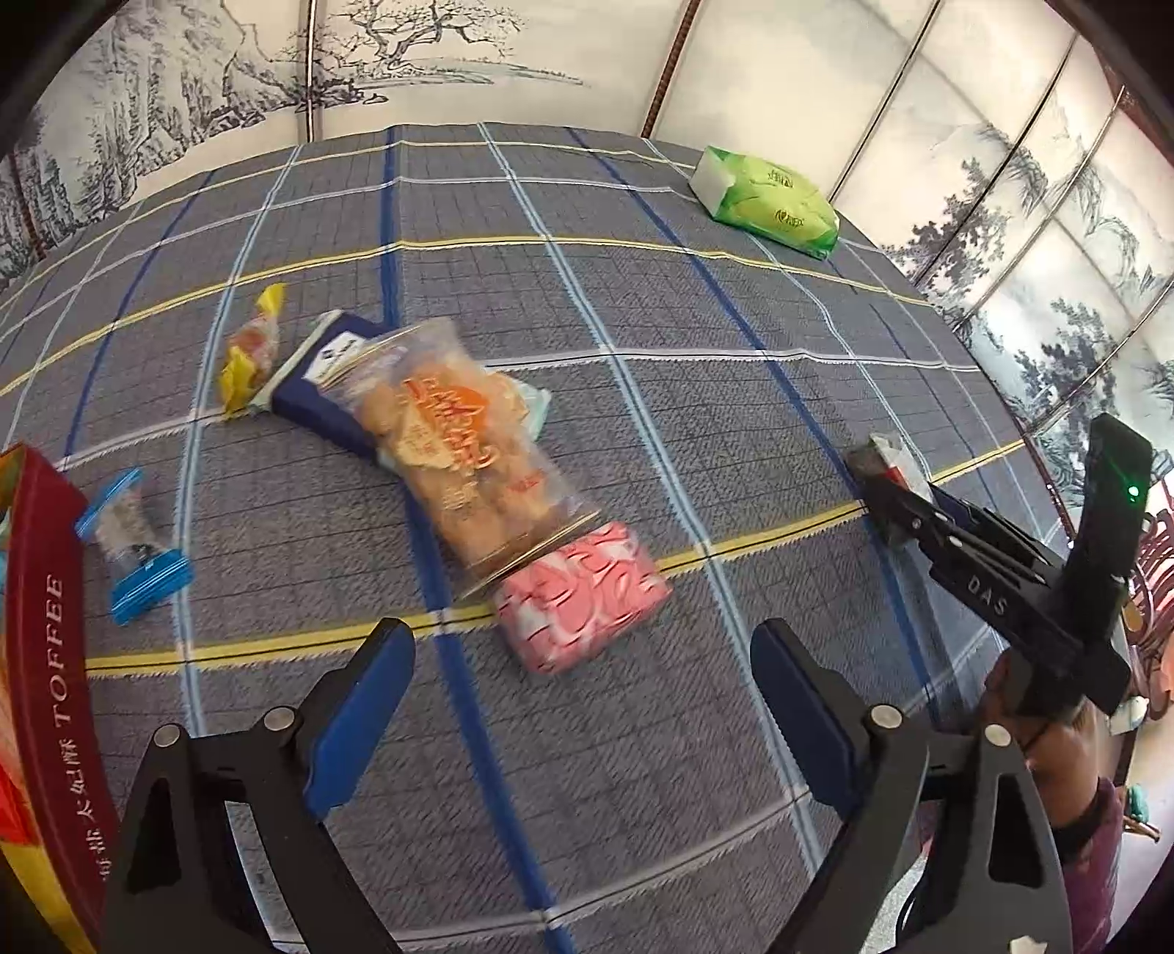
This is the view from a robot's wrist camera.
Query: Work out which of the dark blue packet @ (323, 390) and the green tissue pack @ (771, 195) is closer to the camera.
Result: dark blue packet
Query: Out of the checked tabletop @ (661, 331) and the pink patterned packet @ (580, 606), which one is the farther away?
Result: checked tabletop
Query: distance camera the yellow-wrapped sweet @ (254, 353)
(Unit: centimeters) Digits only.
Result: 14.1
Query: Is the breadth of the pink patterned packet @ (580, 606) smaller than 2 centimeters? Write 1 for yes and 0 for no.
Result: 0
